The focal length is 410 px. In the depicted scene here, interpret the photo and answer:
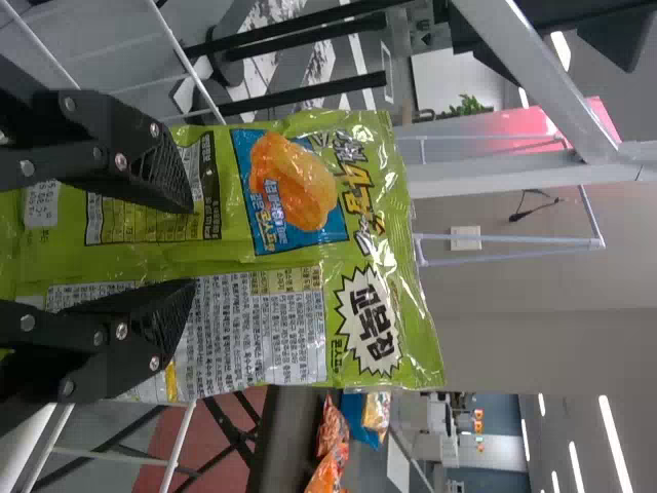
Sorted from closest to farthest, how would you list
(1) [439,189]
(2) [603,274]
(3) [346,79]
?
(1) [439,189] → (2) [603,274] → (3) [346,79]

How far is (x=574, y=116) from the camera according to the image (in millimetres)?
195

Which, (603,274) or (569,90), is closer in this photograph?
(569,90)

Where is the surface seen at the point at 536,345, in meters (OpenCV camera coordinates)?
(0.779, 0.390, 1.543)

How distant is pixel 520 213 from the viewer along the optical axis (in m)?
1.593

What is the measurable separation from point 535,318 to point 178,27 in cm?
193.1

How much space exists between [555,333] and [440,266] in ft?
1.553

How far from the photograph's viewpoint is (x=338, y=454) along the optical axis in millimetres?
1072

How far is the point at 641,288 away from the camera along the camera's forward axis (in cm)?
130.6

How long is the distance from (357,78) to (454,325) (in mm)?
1095

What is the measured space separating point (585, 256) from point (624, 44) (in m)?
0.807

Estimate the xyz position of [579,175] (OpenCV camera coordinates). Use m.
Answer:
(0.136, -0.038, 0.222)

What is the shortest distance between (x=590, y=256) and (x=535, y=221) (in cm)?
23.9

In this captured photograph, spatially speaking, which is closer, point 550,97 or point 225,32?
point 550,97

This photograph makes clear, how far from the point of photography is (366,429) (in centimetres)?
127.6

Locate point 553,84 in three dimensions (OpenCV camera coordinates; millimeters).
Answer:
(100, -73, 182)

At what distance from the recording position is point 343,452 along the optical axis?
1.121 m

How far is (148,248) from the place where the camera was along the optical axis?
180 mm

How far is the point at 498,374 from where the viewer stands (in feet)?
5.813

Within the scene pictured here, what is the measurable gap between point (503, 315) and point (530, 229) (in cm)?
36.5

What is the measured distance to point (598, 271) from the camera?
1366mm

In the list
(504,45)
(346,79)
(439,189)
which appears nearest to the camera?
(504,45)
